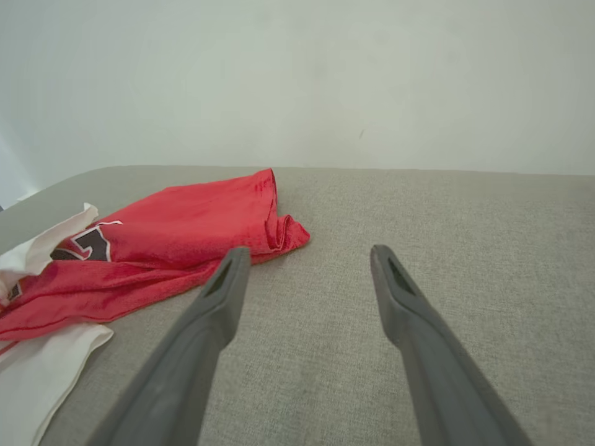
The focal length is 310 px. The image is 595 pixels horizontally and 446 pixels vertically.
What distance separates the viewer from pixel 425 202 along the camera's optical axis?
0.971ft

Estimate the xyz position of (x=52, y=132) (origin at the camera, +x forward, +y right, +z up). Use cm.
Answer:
(85.6, -67.4, 24.8)

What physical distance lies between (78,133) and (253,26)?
0.59m

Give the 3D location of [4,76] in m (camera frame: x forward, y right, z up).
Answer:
(0.810, -0.780, 0.390)

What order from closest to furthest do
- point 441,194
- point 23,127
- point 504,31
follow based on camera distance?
point 441,194 < point 504,31 < point 23,127

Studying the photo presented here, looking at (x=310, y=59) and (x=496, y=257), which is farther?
(x=310, y=59)

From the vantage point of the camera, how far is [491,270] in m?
0.21

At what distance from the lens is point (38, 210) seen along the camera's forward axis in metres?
0.40

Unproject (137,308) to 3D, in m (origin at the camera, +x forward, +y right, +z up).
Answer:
(0.228, -0.117, -0.063)

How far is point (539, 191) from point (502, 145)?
229 mm

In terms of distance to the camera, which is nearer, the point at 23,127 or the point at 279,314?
the point at 279,314

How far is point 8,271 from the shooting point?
0.22m

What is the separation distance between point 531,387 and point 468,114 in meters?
0.45

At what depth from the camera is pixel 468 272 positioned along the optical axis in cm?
21.1

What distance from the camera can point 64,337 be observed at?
0.22 meters

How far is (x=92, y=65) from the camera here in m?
0.69

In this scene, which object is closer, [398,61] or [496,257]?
[496,257]

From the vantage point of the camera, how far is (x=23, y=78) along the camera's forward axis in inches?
31.00

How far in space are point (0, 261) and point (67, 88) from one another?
2.374ft

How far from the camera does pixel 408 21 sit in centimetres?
44.1

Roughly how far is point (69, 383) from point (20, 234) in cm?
25.2

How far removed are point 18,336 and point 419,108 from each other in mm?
560

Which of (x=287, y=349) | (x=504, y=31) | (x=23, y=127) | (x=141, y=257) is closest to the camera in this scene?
(x=287, y=349)
